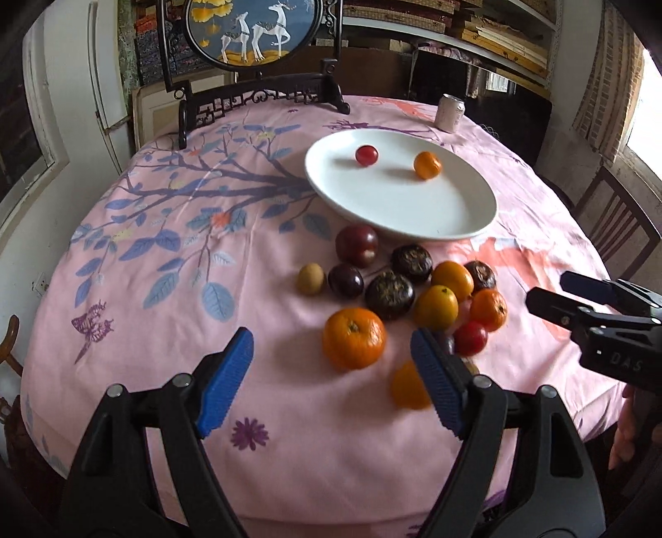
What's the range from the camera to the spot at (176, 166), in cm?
Around 35.9 centimetres.
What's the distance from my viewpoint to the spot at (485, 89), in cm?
Its depth is about 185.6 centimetres.
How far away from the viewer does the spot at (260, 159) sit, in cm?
Approximately 35.7 centimetres.
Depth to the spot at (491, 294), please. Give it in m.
Maybe 0.185 metres.
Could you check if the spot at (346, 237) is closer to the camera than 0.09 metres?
No.
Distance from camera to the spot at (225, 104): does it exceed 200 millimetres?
Yes.
